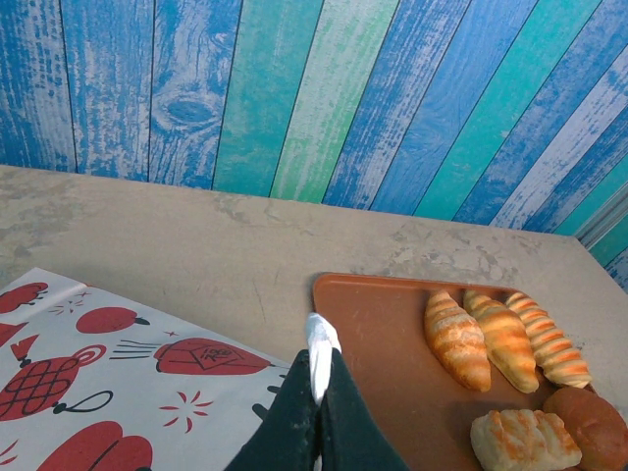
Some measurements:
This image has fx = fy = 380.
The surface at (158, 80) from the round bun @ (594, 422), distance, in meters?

0.660

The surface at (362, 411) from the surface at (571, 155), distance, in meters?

0.828

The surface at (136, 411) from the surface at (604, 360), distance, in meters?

0.668

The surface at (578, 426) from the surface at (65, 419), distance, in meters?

0.495

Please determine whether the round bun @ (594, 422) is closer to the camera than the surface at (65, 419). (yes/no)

no

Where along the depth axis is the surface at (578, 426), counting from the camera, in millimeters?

423

